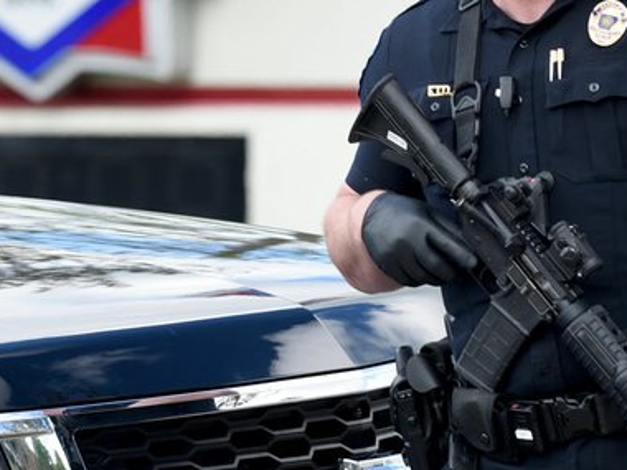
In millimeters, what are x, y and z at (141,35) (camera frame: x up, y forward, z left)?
(768, 18883, 663)

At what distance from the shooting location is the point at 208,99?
62.5 ft

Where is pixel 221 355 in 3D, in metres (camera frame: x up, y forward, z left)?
(-0.16, 6.60, 0.12)

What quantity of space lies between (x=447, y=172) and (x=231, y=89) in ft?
40.1

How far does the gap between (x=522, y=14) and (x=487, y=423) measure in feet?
2.08

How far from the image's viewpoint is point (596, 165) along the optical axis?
6.68 meters

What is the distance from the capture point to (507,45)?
22.7ft

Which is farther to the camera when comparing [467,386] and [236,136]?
[236,136]

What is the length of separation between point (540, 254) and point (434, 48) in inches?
24.5

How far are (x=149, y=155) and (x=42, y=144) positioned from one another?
1.77 feet

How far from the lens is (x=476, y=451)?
6.79 m

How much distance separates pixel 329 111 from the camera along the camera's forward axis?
18685 mm

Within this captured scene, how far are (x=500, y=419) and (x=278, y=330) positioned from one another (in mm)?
348

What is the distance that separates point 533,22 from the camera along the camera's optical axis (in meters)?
6.91

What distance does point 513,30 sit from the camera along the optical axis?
22.7 ft

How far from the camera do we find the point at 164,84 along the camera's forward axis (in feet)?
63.0

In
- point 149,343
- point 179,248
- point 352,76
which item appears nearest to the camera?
point 149,343

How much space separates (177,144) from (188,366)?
12540 mm

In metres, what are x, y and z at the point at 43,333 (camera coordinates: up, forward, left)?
(-0.13, 6.37, 0.35)

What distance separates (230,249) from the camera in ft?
25.7

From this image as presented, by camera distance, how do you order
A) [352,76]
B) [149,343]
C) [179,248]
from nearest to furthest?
[149,343], [179,248], [352,76]

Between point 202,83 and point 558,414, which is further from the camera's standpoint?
point 202,83

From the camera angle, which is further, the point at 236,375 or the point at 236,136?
the point at 236,136
